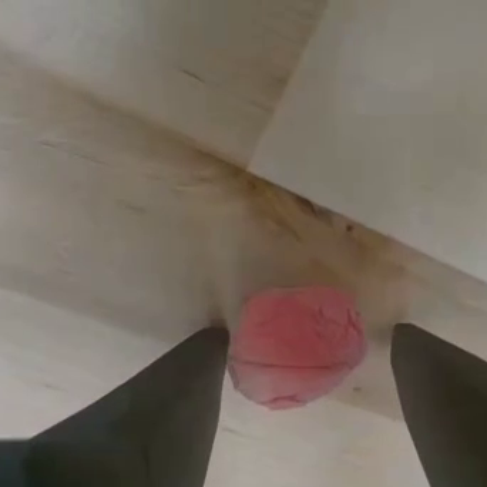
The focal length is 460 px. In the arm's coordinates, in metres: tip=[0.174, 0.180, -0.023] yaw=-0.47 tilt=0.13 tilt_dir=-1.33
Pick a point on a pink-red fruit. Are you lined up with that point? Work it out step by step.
Pink-red fruit: at (299, 353)
Where the gripper would land: (314, 336)
Error right in the image ~ -0.006 m
Error up in the image ~ 0.007 m (measured in the arm's xy plane; from this camera angle, the point appears below the landing spot)
Image right, in the arm's axes = (cos(yaw), sin(yaw)) = (cos(-0.47), sin(-0.47)) = (0.892, -0.453)
Image up, in the arm's axes = (-sin(yaw), cos(yaw)) = (0.453, 0.892)
Move = error right * image right + error up * image up = -0.006 * (0.892, -0.453) + 0.007 * (0.453, 0.892) = (-0.002, 0.009) m
Goal = tip + move = (0.174, 0.180) + (-0.002, 0.009) = (0.172, 0.189) m
Distance to move = sqrt((-0.002)**2 + 0.009**2) = 0.009 m
Lined up (within 0.02 m)? 0.009 < 0.02, so yes
